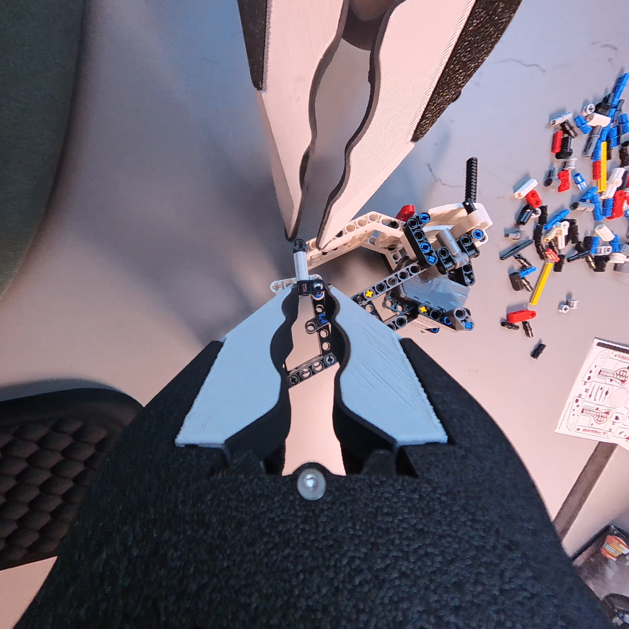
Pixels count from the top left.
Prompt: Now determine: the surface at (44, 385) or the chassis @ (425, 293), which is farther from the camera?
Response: the surface at (44, 385)

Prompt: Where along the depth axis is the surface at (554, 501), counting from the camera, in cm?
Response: 30.7 centimeters

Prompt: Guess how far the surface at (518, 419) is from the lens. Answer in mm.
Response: 274 millimeters

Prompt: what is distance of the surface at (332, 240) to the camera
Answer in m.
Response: 0.158 meters

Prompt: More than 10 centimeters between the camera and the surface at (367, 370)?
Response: nope

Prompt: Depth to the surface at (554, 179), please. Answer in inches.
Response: 8.7 inches

